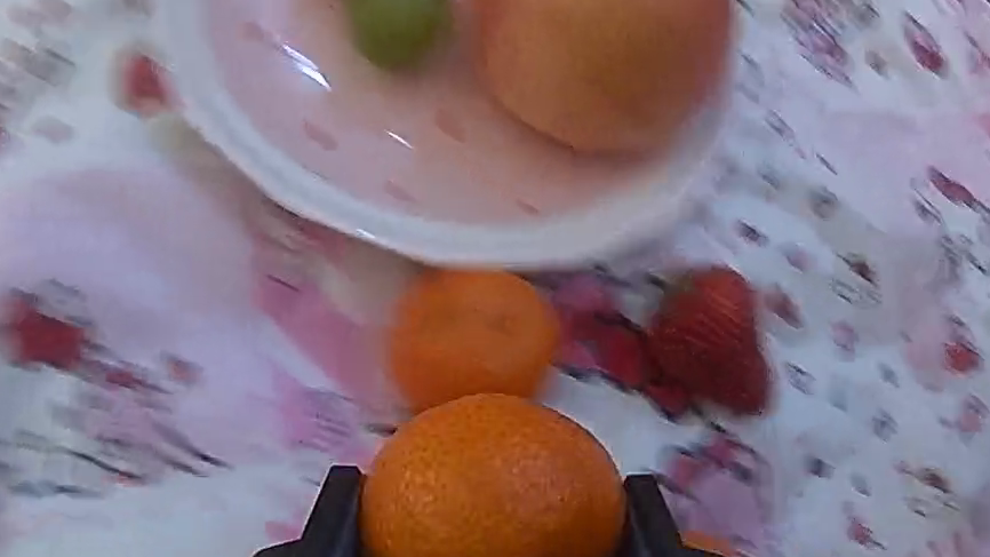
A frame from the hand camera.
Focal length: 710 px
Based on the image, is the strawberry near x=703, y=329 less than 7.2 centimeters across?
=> Yes.
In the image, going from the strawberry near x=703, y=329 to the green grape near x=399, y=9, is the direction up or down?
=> Up.
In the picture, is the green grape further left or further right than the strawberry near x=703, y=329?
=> Left.
